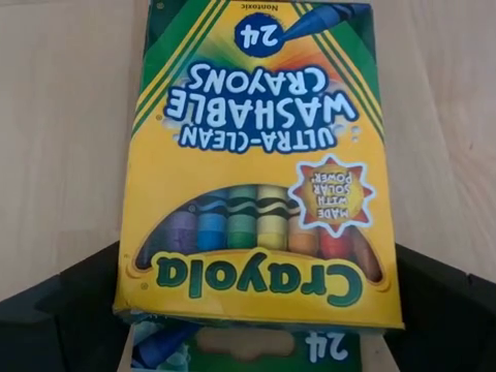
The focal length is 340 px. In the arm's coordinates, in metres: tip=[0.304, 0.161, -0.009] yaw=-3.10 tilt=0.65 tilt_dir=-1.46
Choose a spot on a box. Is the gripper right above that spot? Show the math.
Box: at (256, 155)
Spot straight below the gripper: (247, 244)
Gap right in the picture ≈ 0.002 m
Gap up in the picture ≈ 0.021 m
Picture right, in the arm's axes = (cos(yaw), sin(yaw)) = (cos(-3.10), sin(-3.10)) = (-0.999, -0.042)
Picture up, in the arm's axes = (-sin(yaw), cos(yaw)) = (0.042, -0.999)
Move = gap right × picture right + gap up × picture up = 0.002 × (-0.999, -0.042) + 0.021 × (0.042, -0.999) = (-0.001, -0.021) m
Target = tip + move = (0.304, 0.161) + (-0.001, -0.021) = (0.303, 0.140) m
Distance to move = √((-0.001)² + (-0.021)²) = 0.021 m
Lined up (within 0.02 m)? 0.021 ≥ 0.02, so no
